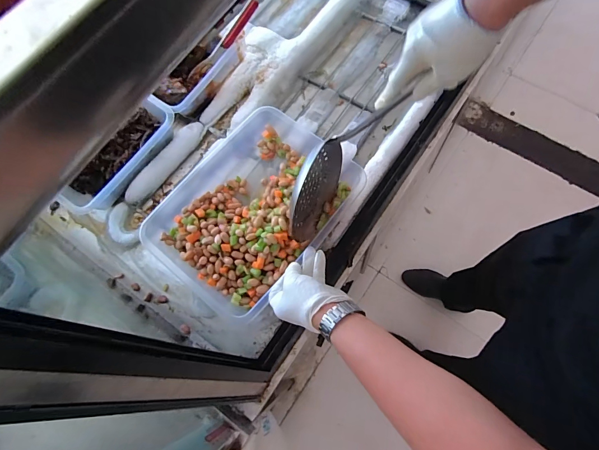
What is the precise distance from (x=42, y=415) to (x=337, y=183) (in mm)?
473

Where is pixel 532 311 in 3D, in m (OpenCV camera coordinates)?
(0.318, 0.117, 0.441)

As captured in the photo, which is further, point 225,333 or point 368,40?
point 368,40

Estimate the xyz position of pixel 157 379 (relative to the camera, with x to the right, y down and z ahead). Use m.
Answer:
(-0.125, 0.137, 0.313)

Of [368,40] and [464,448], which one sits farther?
[368,40]

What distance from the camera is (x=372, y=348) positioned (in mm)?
375

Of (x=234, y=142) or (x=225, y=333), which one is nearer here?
(x=225, y=333)

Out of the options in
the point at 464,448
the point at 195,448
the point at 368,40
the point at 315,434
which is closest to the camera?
the point at 464,448

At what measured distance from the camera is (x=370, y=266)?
1333 mm

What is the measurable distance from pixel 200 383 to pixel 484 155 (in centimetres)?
150.0

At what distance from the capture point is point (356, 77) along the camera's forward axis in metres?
0.714

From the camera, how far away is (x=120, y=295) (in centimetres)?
61.1

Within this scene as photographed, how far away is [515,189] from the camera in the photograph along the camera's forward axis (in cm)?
139.5

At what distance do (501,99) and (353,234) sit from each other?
4.447 feet

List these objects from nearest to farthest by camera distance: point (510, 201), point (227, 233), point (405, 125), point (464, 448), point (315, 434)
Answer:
1. point (464, 448)
2. point (227, 233)
3. point (405, 125)
4. point (315, 434)
5. point (510, 201)

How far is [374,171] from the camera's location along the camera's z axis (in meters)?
0.620

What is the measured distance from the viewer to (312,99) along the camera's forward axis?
70.6cm

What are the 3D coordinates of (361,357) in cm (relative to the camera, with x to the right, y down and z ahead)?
(7.0, 14.9, 38.0)

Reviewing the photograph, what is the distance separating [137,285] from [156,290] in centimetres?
3.7

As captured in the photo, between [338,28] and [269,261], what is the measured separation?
0.557 m

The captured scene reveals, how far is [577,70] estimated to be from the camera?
5.706 ft

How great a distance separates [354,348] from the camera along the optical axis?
38.7 centimetres

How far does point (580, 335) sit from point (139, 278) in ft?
2.093
